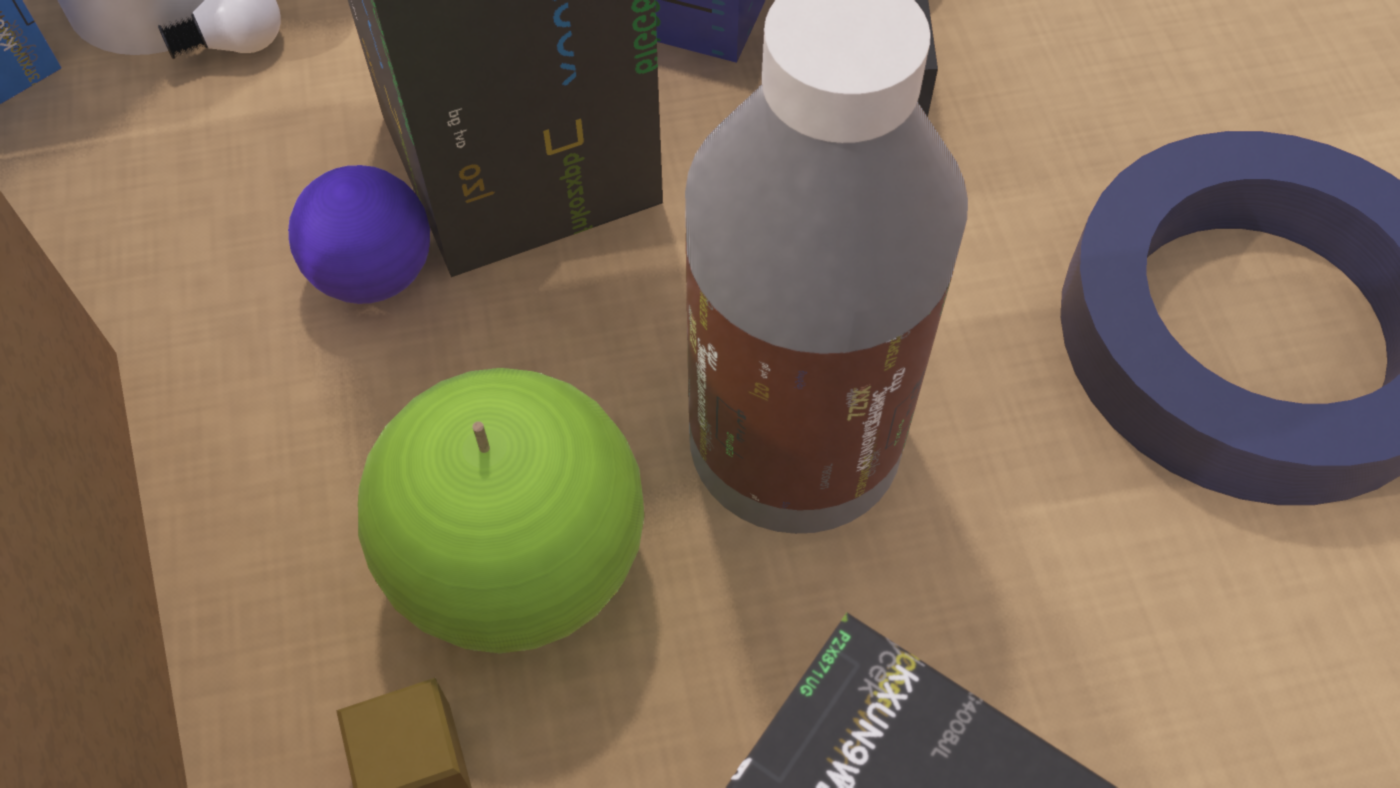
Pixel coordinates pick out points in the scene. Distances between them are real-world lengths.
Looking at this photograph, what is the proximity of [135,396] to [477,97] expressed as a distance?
0.443 feet

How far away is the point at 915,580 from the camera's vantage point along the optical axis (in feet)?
1.167

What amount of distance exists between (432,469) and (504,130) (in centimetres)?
10.7

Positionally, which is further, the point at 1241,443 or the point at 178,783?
the point at 1241,443

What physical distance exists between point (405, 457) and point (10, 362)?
0.288 ft

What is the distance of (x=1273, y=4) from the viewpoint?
0.462 meters

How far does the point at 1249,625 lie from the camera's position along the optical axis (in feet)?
1.146

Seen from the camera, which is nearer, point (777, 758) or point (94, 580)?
point (777, 758)

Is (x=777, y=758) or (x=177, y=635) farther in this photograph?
(x=177, y=635)

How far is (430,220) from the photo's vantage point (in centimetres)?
39.9

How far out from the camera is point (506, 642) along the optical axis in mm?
314

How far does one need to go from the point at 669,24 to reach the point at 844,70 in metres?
0.218

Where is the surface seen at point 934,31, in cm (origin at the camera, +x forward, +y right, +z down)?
(45.6, 8.0, -12.3)

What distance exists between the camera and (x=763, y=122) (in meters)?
0.259

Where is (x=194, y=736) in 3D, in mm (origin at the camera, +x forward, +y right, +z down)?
(335, -126, 86)

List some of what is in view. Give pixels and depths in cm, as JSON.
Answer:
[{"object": "bottle", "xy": [818, 266], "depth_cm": 26.4}, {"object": "ball", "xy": [359, 234], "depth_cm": 36.9}]

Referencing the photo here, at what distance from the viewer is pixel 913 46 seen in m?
0.242

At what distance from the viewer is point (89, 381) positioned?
1.159 feet
